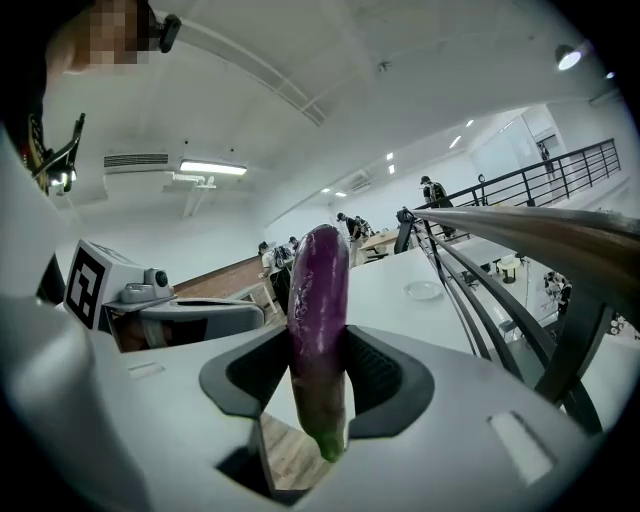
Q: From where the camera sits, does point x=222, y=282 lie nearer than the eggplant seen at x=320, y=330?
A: no
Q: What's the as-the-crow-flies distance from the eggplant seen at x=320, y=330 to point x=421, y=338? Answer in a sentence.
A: The distance of the eggplant seen at x=320, y=330 from point x=421, y=338 is about 0.42m.
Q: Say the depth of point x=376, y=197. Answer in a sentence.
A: Measured from the camera, point x=376, y=197 is 7.07m away.
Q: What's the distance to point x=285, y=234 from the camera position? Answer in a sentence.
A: Looking through the camera, point x=285, y=234 is about 5.06m away.
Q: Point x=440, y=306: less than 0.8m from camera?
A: yes
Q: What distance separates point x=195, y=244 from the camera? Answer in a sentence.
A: Point x=195, y=244 has a depth from the camera of 2.77m.
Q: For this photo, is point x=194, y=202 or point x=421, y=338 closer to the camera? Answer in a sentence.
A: When point x=194, y=202 and point x=421, y=338 are compared by distance to the camera, the closer is point x=421, y=338.
